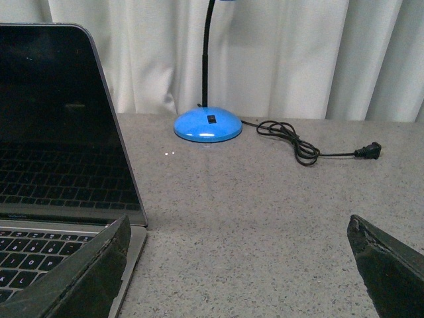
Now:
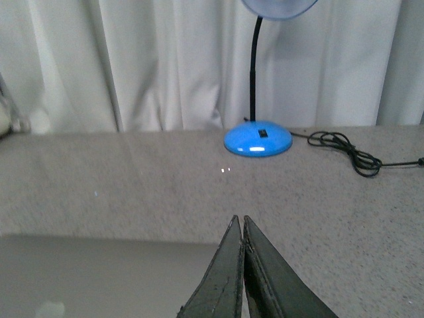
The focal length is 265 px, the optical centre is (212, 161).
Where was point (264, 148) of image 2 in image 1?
[212, 134]
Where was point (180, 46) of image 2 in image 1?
[131, 23]
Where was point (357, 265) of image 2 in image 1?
[277, 247]
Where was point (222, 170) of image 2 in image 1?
[166, 154]
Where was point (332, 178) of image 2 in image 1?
[272, 166]
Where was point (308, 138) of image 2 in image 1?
[257, 126]
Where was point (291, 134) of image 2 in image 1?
[242, 122]
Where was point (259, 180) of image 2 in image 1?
[201, 165]
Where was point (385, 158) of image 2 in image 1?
[326, 149]
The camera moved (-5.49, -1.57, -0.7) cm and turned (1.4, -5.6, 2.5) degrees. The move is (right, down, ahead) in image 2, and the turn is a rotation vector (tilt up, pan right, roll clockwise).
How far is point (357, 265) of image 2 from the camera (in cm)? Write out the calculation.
In image 1: (277, 247)
Lens distortion: small
Corrected for the turn = (277, 247) rotated by (-1.4, 5.6, -2.5) degrees = (310, 253)
Disparity in x = 310 - 357 = -47 px
Pixels from centre = 310 - 212 = 98 px
Depth = (focal length * move right - pixels from centre * move ahead) / disparity = (265 * (-5.49) - 98 * (-0.7)) / (-47) = (-1454.85 - (-68.6)) / (-47) = -1386.25 / (-47) = 29.5 cm
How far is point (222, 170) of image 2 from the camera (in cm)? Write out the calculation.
In image 1: (166, 154)
Lens distortion: small
Corrected for the turn = (166, 154) rotated by (-1.4, 5.6, -2.5) degrees = (192, 162)
Disparity in x = 192 - 222 = -30 px
Pixels from centre = 192 - 212 = -20 px
Depth = (focal length * move right - pixels from centre * move ahead) / disparity = (265 * (-5.49) - (-20) * (-0.7)) / (-30) = (-1454.85 - 14) / (-30) = -1468.85 / (-30) = 49.0 cm
